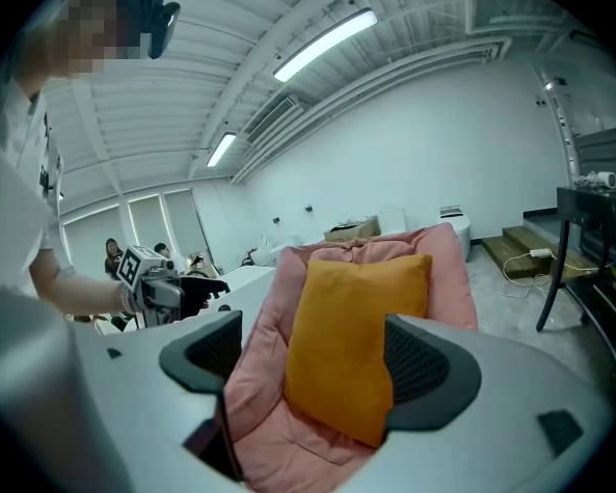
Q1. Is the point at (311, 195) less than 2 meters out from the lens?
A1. no

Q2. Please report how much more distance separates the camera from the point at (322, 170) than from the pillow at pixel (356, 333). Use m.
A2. 2.36

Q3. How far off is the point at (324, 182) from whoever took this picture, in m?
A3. 2.74

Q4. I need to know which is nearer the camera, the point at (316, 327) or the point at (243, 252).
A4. point at (316, 327)

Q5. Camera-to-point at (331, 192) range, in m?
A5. 2.72

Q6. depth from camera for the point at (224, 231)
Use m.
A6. 3.93

